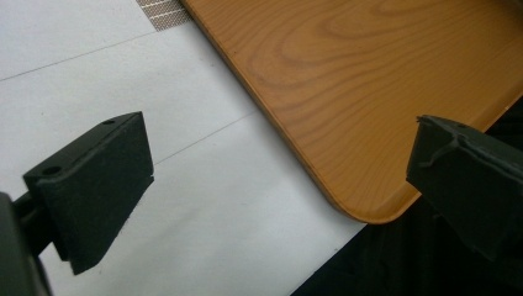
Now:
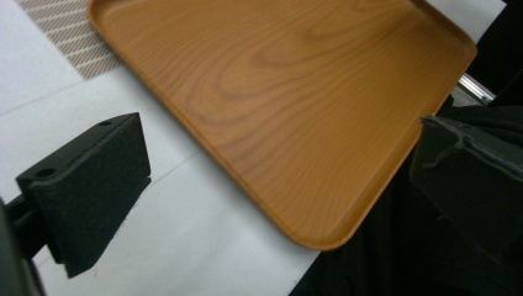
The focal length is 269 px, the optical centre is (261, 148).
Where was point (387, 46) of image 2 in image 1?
[462, 30]
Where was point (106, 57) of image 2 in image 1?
[178, 11]
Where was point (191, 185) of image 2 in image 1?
[246, 141]
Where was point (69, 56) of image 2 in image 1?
[146, 6]
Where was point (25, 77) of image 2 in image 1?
[107, 22]
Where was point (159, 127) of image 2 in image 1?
[220, 83]
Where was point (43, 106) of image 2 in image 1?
[120, 50]
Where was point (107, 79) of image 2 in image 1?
[177, 32]
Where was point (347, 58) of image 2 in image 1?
[415, 38]
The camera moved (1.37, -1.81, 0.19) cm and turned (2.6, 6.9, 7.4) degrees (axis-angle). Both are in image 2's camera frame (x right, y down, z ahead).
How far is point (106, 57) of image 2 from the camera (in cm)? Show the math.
In image 1: (178, 11)
Lens distortion: small
Corrected for the turn = (178, 11) rotated by (-2.6, -6.9, -7.4) degrees = (126, 34)
Parallax in y = 34 - 57 = -23 px
Pixels from centre = 34 - 148 = -114 px
Depth = (focal length · move down - pixels from centre · move ahead) / parallax = (269 · (-1.81) - (-114) · 0.19) / (-23) = (-486.89 - (-21.66)) / (-23) = -465.23 / (-23) = 20.2 cm
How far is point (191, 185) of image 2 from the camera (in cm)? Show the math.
In image 1: (246, 141)
Lens distortion: small
Corrected for the turn = (246, 141) rotated by (-2.6, -6.9, -7.4) degrees = (213, 157)
Parallax in y = 157 - 185 = -28 px
Pixels from centre = 157 - 148 = 9 px
Depth = (focal length · move down - pixels from centre · move ahead) / parallax = (269 · (-1.81) - 9 · 0.19) / (-28) = (-486.89 - 1.71) / (-28) = -488.6 / (-28) = 17.4 cm
